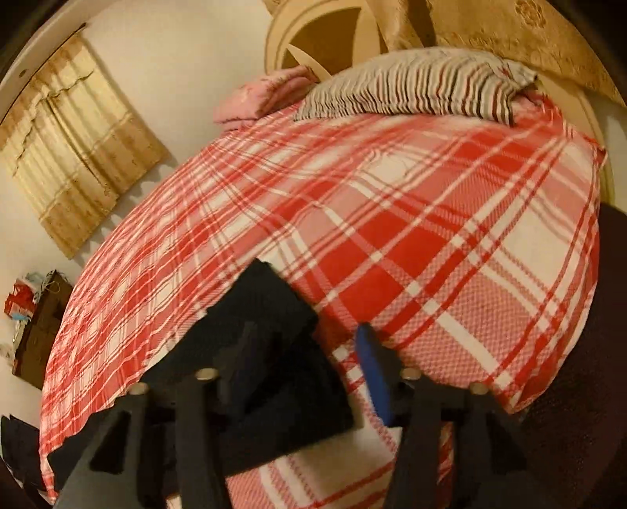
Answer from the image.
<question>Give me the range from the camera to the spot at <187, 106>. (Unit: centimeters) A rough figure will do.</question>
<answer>153 centimetres</answer>
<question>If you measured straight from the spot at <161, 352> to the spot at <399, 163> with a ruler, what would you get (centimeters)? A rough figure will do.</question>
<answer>34 centimetres</answer>
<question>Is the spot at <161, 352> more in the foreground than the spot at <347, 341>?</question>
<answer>No</answer>
